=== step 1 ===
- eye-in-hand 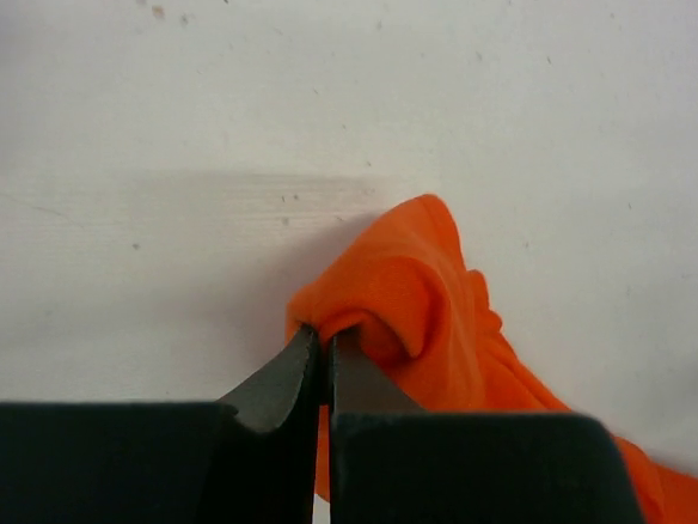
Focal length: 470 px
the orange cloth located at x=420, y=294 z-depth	148 millimetres
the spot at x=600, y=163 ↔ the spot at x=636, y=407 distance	194 millimetres
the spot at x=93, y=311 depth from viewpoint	250 millimetres
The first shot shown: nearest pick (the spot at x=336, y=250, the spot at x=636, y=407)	the spot at x=336, y=250
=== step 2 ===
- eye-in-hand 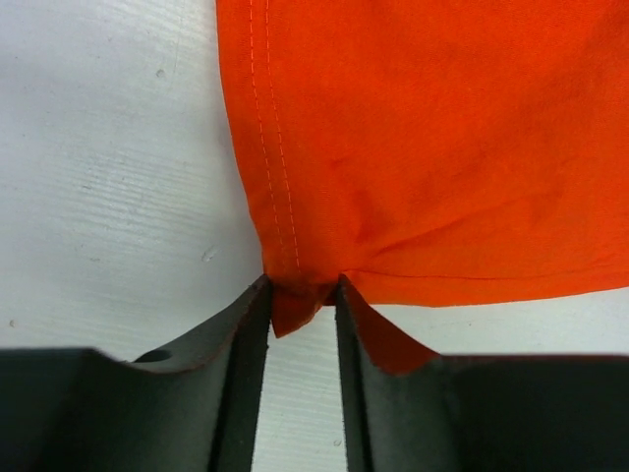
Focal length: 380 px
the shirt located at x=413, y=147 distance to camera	145 millimetres
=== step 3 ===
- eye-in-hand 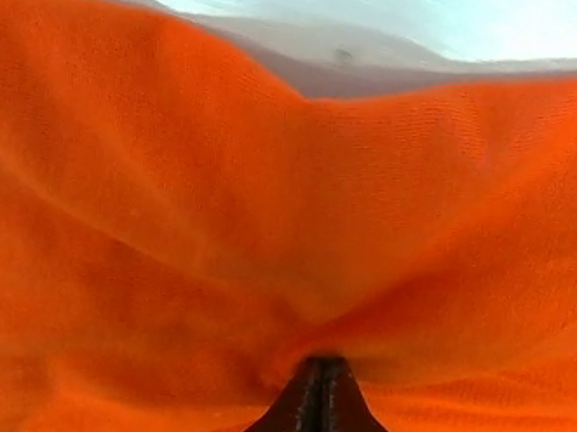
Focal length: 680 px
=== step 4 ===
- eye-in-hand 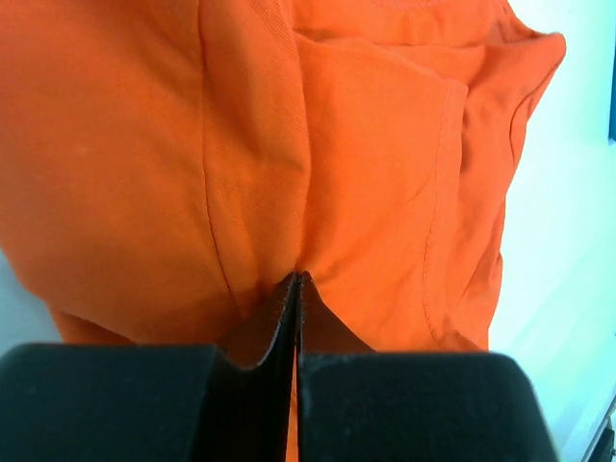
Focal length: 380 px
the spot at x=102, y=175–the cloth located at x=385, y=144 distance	108 millimetres
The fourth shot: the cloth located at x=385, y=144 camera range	161 millimetres
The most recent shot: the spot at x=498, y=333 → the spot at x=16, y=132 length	301 millimetres
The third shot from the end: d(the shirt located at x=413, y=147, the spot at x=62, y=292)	144 millimetres
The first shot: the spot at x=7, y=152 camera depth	239 millimetres
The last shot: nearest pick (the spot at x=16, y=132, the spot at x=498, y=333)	the spot at x=16, y=132
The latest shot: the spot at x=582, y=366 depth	458 millimetres
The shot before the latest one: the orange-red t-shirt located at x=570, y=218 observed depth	119 millimetres
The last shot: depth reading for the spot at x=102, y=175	107 millimetres
